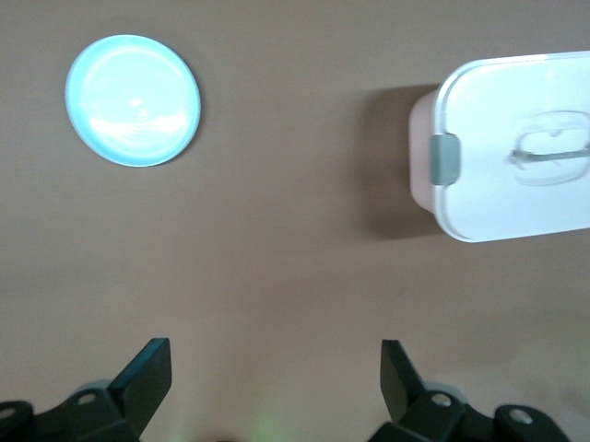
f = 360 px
Could you tell me whether the blue plate seen at [134, 100] would fit into a gap 40 cm wide? yes
How far is the blue plate seen at [134, 100] away from the box seen at [516, 148]? 54.4 cm
